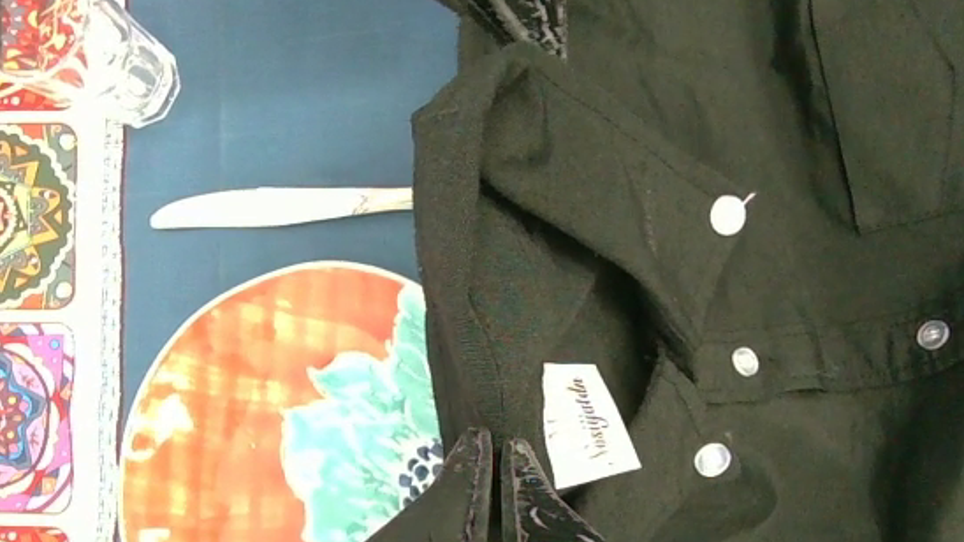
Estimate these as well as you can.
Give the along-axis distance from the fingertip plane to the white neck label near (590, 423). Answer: The white neck label near (590, 423): 0.015 m.
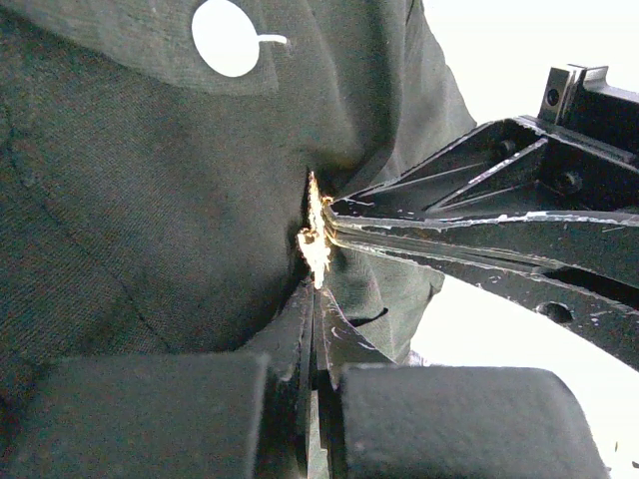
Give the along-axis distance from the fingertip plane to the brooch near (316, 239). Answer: The brooch near (316, 239): 0.013 m.
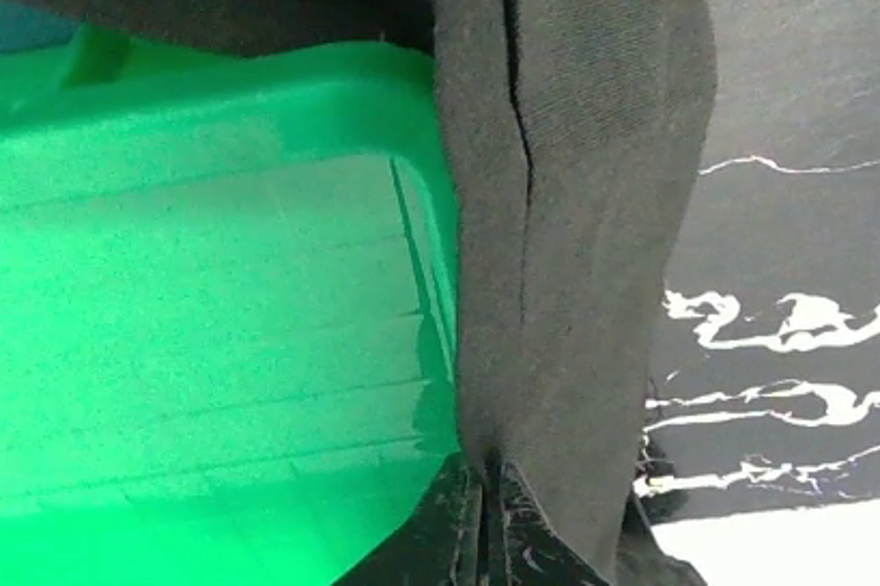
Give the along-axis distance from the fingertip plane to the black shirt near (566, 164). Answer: The black shirt near (566, 164): 0.034 m.
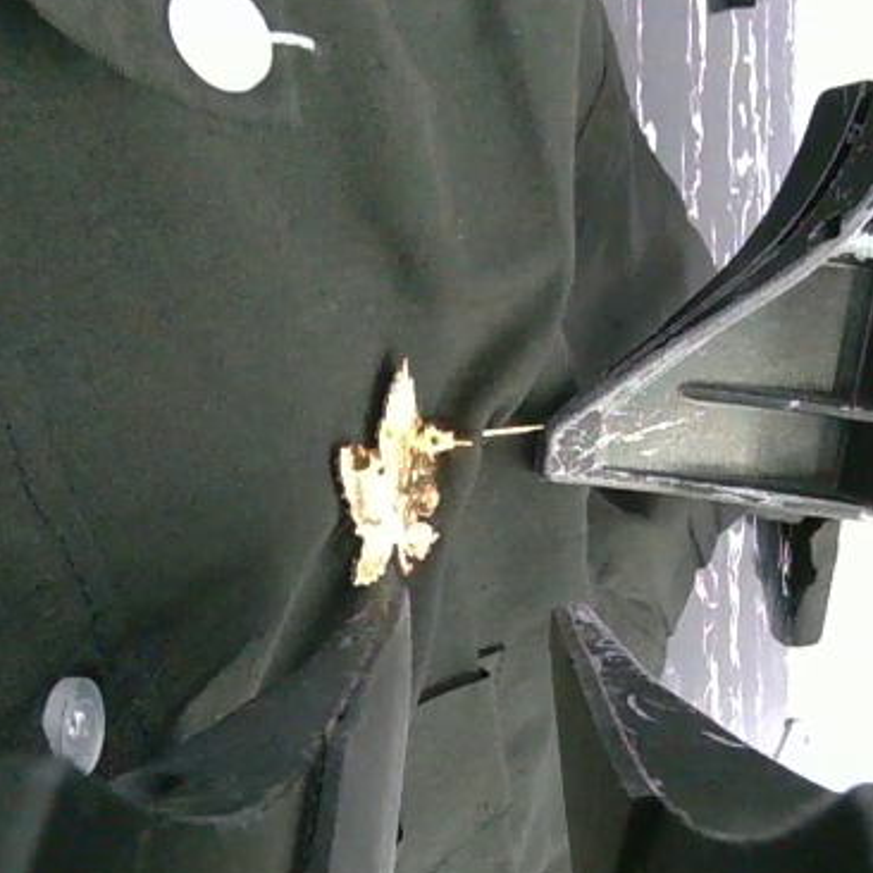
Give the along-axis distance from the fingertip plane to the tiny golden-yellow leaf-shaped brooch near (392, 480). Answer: The tiny golden-yellow leaf-shaped brooch near (392, 480): 0.034 m.
